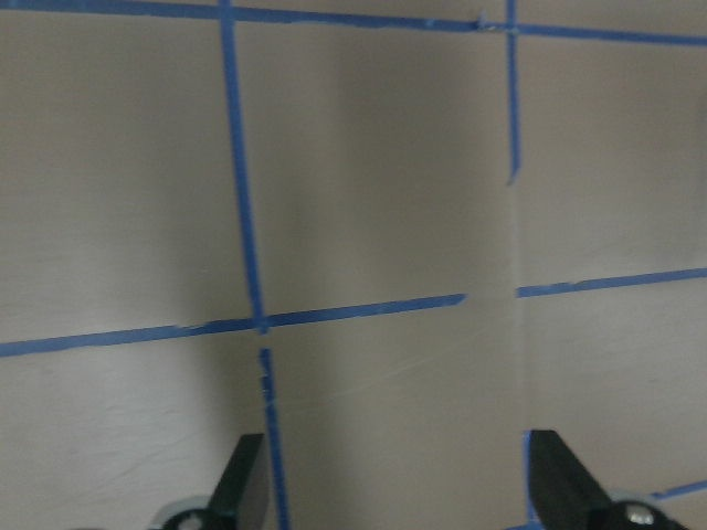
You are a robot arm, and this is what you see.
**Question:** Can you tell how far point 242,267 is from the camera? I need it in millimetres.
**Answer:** about 414 millimetres

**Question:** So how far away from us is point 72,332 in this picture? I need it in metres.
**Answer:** about 0.372 metres

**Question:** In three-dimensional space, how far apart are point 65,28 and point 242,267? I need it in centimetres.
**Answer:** about 20.7 centimetres

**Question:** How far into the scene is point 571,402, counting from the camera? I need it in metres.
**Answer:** about 0.531 metres

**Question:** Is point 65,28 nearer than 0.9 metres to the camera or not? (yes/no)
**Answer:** yes

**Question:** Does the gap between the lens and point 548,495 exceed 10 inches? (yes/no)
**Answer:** no

